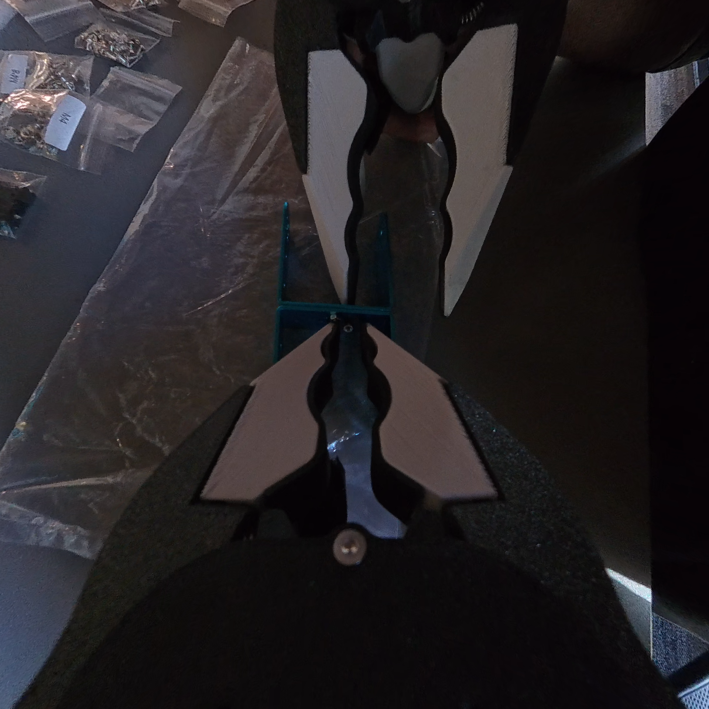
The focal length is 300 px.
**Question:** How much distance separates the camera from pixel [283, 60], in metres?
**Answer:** I'd estimate 0.114 metres.

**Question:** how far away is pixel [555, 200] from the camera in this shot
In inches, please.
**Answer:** Close to 8.5 inches.

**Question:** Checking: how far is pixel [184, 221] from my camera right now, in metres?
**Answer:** Somewhere near 0.169 metres.

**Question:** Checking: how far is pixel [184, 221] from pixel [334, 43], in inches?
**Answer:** About 4.5 inches apart.

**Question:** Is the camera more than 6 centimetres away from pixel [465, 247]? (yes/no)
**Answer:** Yes

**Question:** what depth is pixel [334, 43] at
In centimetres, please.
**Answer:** Pixel [334, 43] sits about 10.9 centimetres away.

